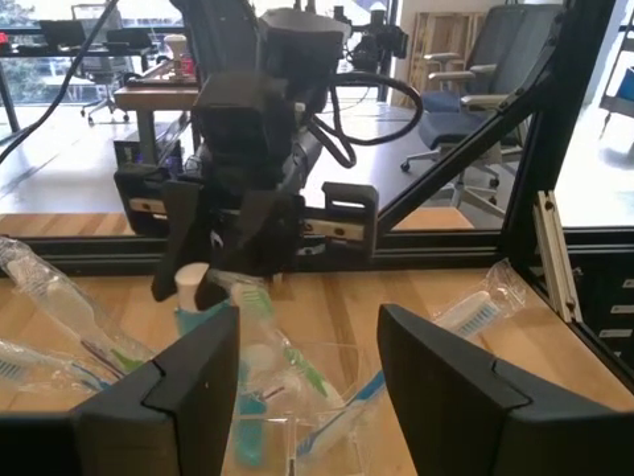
**Question:** In the direction the gripper is pointing, how far off is the white cap at x=190, y=273?
**Answer:** 0.120 metres

**Question:** In the direction the gripper is pointing, how far off is the toothbrush at x=322, y=438?
**Answer:** 0.140 metres

**Question:** Left of the end effector or right of it, where's the toothbrush at x=322, y=438?
**Answer:** right

**Question:** Would you say the white cap at x=190, y=273 is left or right of the gripper?
**Answer:** left

**Question:** Up or down from the gripper's aim in the wrist cam: how far to the toothbrush at x=322, y=438?
**Answer:** down by 0.178 metres

